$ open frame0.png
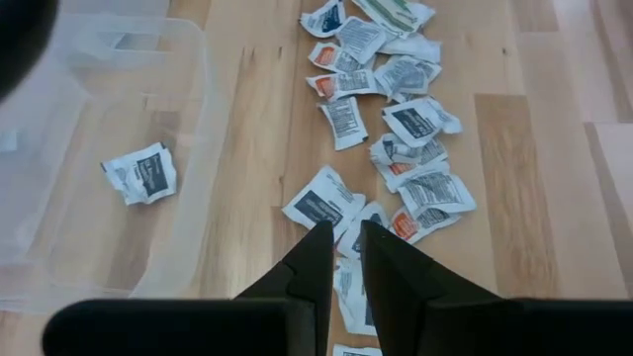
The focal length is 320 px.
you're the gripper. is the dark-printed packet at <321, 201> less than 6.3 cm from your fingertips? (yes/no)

no

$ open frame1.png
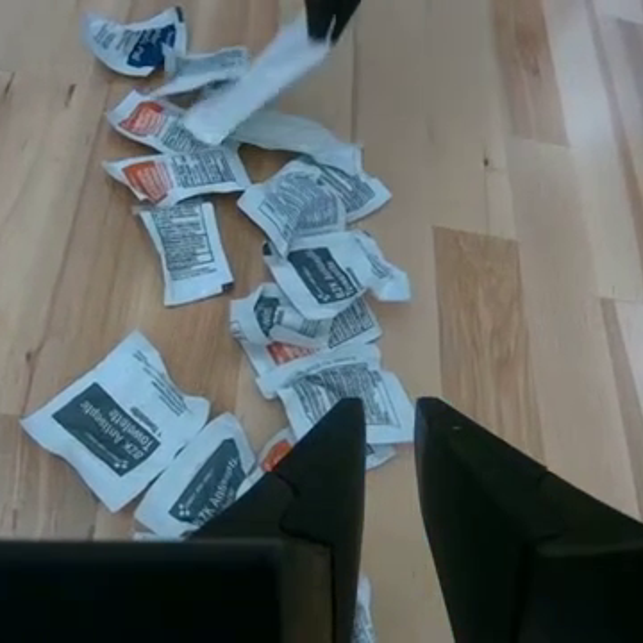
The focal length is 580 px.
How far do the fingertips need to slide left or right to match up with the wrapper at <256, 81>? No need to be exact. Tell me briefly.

Just about 5 cm left.

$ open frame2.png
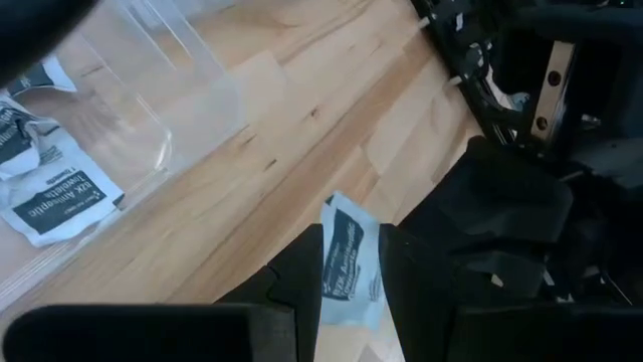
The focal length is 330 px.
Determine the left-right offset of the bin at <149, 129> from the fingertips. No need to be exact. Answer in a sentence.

That's 13 cm left.

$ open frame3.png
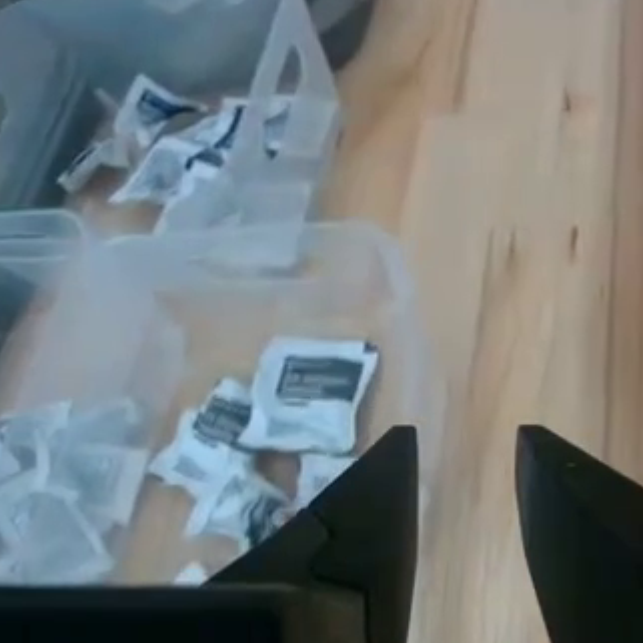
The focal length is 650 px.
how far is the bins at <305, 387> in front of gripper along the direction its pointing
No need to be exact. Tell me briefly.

Estimated 16 cm.

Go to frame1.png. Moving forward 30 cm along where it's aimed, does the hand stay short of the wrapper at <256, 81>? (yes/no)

no

